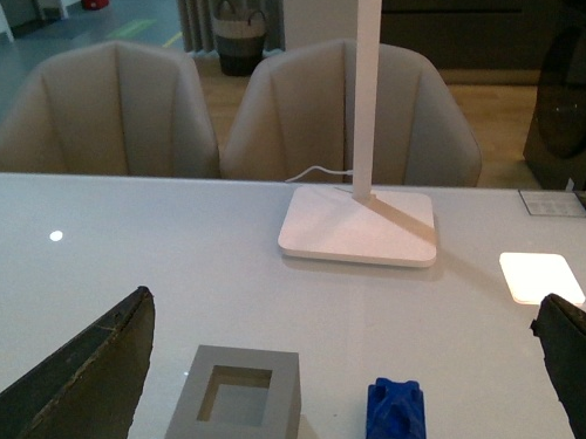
The vector from the point at (373,301) to the lamp at (360,224) has a length of 137mm.
Looking through the camera, the lamp at (360,224) is about 679mm away.
The distance from the camera to the point at (143,158) comes out to 1045mm.
The distance from the camera to the point at (285,405) comes out to 370mm.
Checking the point at (268,162) against the point at (353,329), the farther from the camera turns out to be the point at (268,162).
In the real scene, the point at (268,162) and the point at (143,158) are separated by 305mm, point to point.
In this photo, of the point at (400,275) and the point at (361,425), the one closer to the camera is the point at (361,425).
Along the camera's viewing axis, the point at (373,301) is 580mm out.
